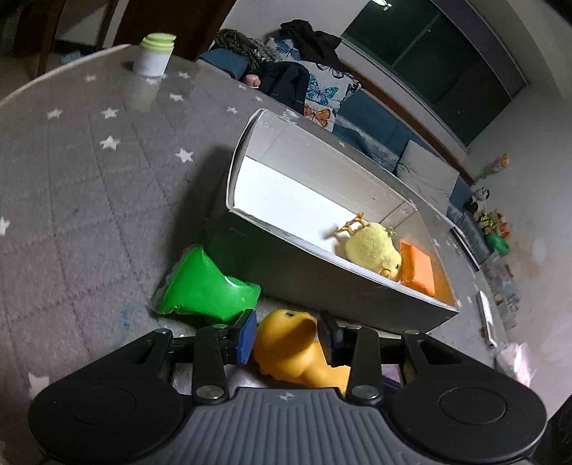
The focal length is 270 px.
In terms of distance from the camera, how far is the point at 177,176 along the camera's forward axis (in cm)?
24.6

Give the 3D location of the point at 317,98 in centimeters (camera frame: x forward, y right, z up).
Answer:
(141.8, 17.6, 93.0)

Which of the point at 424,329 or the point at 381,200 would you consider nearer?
the point at 424,329

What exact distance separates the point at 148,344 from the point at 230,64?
1.330 m

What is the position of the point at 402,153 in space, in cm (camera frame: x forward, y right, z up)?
(189.7, 92.1, 78.6)

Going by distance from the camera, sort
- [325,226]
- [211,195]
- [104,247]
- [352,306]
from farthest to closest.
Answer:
1. [325,226]
2. [211,195]
3. [352,306]
4. [104,247]

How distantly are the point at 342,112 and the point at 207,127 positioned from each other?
5.482ft

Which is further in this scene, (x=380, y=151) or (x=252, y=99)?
(x=380, y=151)

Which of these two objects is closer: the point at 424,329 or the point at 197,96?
the point at 424,329

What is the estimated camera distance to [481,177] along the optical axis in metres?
2.219

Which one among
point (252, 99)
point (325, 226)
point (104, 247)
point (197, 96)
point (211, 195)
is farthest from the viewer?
point (252, 99)

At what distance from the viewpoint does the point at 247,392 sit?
0.200 ft

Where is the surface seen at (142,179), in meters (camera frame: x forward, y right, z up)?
(0.218, -0.138, 0.068)

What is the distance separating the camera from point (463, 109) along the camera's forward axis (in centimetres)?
218.6

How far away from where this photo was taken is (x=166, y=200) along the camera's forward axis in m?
0.221

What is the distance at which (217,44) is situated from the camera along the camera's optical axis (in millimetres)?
1100

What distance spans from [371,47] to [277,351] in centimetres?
278.5

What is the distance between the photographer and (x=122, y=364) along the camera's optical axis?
6.4 cm

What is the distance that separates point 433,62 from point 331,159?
9.168 ft

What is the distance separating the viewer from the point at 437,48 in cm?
176.3

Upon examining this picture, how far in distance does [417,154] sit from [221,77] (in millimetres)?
1830

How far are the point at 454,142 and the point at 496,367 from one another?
2.812 m

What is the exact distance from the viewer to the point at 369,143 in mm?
1826
